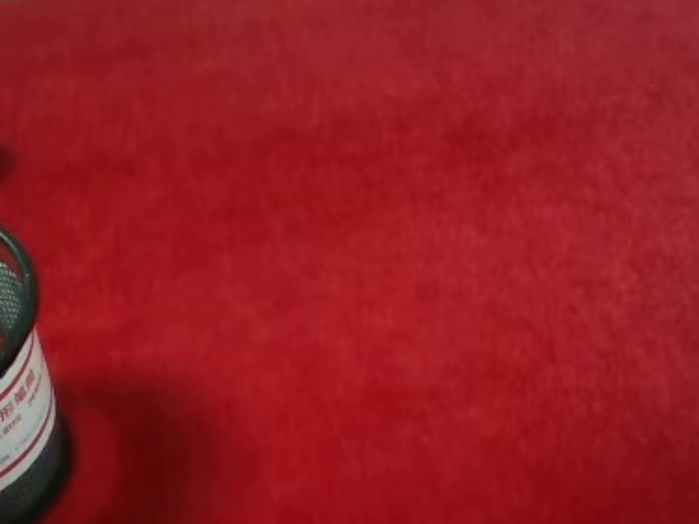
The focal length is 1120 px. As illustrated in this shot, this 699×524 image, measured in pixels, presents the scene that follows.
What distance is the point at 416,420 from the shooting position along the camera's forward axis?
441mm

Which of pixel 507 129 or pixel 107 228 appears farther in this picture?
pixel 507 129

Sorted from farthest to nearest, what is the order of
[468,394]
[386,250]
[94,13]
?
1. [94,13]
2. [386,250]
3. [468,394]

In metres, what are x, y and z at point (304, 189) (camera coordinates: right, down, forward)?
(-0.021, -0.034, 0.532)

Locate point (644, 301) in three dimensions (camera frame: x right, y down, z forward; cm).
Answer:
(12.4, 1.7, 48.7)

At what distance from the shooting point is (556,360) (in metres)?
0.464

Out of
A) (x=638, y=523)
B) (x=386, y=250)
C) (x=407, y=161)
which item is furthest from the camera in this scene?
(x=407, y=161)

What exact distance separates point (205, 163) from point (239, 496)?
0.189 m

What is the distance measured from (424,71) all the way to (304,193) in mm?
110

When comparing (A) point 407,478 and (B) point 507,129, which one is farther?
(B) point 507,129

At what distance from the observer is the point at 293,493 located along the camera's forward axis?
0.417 meters

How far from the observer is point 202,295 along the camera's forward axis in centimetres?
48.4

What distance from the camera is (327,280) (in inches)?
19.37

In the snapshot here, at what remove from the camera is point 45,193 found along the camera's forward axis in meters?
0.527

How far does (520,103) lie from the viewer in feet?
1.894

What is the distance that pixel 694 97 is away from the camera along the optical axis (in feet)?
1.907

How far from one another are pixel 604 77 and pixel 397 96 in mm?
106

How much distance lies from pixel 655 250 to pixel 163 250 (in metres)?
0.218

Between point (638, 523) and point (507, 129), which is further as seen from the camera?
point (507, 129)

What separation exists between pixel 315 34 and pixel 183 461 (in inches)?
10.98

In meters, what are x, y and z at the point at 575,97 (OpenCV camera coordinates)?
(0.113, -0.082, 0.580)

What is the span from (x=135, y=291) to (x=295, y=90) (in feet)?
0.509

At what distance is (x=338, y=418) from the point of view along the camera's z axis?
0.441 metres
